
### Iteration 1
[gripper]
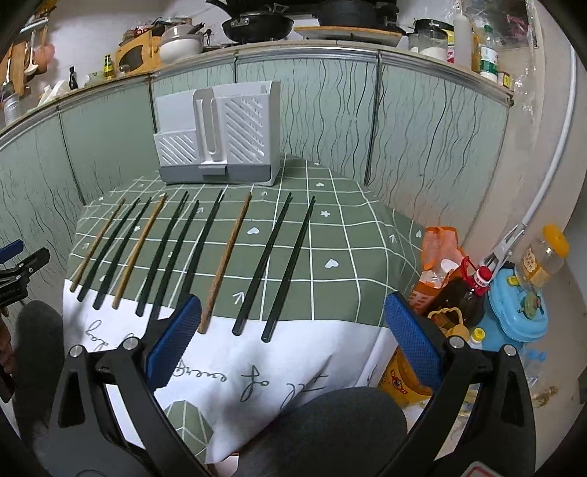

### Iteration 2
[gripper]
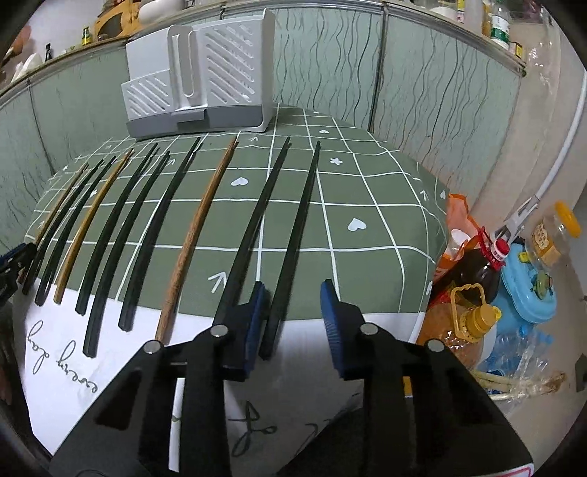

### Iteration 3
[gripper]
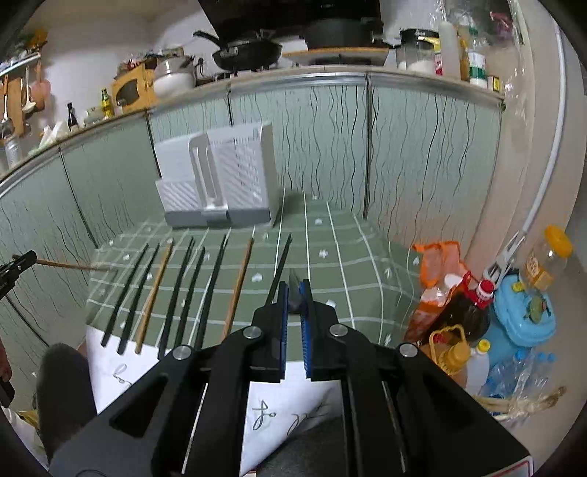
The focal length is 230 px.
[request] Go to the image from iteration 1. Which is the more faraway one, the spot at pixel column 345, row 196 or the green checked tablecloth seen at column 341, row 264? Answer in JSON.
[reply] {"estimate": "spot at pixel column 345, row 196"}
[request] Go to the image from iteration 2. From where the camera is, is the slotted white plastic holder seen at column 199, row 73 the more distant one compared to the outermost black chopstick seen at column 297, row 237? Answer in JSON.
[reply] {"estimate": true}
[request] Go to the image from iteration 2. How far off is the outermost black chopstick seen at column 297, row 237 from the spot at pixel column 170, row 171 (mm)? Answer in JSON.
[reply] {"estimate_mm": 163}
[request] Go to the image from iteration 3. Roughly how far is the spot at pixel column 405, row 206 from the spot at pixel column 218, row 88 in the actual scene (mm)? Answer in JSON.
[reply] {"estimate_mm": 740}
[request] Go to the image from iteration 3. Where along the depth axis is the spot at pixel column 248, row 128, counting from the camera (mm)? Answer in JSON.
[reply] {"estimate_mm": 394}
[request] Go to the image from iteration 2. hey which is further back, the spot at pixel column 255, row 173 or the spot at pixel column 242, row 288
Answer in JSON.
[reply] {"estimate": "spot at pixel column 255, row 173"}
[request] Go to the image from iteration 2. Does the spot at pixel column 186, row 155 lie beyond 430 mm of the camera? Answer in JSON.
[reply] {"estimate": false}
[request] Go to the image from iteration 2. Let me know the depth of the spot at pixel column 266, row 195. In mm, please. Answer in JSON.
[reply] {"estimate_mm": 188}
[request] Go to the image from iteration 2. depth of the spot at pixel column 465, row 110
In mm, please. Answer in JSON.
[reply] {"estimate_mm": 400}
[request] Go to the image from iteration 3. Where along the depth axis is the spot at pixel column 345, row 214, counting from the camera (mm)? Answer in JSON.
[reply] {"estimate_mm": 445}
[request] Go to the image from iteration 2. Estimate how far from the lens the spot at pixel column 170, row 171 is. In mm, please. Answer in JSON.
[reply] {"estimate_mm": 214}
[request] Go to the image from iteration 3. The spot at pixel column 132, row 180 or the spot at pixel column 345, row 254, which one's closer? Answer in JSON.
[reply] {"estimate": "spot at pixel column 345, row 254"}
